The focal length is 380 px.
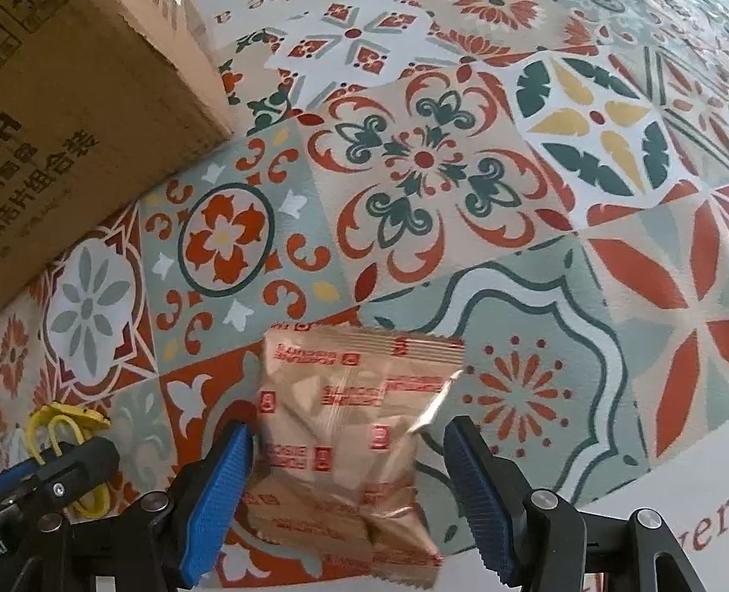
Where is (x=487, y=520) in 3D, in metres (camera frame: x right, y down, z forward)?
(0.030, 0.052, 0.076)

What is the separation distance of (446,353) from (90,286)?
18.2 centimetres

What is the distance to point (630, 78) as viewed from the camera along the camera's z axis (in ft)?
0.483

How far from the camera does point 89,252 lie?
17.5cm

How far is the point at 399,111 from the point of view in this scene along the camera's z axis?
0.160 m

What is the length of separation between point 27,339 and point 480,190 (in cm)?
27.1

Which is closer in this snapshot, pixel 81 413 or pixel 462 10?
pixel 81 413

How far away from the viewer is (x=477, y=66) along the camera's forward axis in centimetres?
16.1

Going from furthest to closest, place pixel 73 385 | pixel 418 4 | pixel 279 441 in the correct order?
pixel 418 4 > pixel 73 385 > pixel 279 441

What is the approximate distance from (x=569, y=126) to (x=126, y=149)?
19.8 cm

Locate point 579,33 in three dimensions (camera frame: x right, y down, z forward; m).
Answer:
(0.126, -0.155, 0.158)

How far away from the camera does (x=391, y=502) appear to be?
95mm

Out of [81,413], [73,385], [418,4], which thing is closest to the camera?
[81,413]

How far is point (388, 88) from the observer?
0.540 ft

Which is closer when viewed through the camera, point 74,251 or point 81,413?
point 81,413

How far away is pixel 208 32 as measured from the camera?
20.6 centimetres

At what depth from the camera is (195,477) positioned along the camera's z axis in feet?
0.265

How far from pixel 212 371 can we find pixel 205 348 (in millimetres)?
10

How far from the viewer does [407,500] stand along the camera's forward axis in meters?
0.098

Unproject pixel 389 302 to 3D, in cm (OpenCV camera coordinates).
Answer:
(0.9, 0.2, 14.0)

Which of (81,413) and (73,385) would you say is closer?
(81,413)

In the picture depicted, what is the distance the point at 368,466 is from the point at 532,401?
0.215ft

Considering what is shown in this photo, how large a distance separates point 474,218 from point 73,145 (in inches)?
6.65
